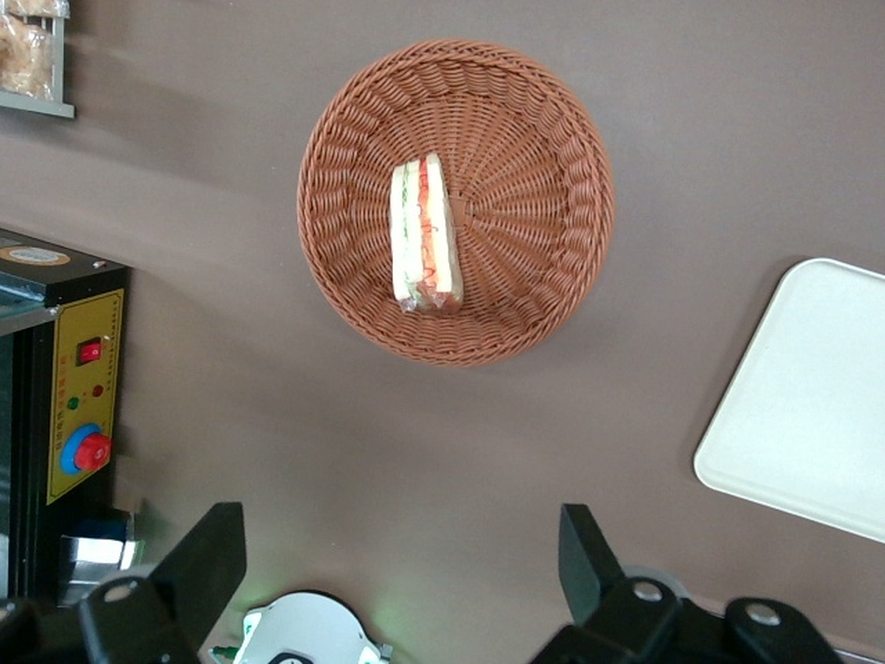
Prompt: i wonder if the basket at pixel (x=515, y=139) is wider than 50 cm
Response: no

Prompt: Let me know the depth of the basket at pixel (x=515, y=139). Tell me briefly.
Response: The basket at pixel (x=515, y=139) sits about 51.3 cm away.

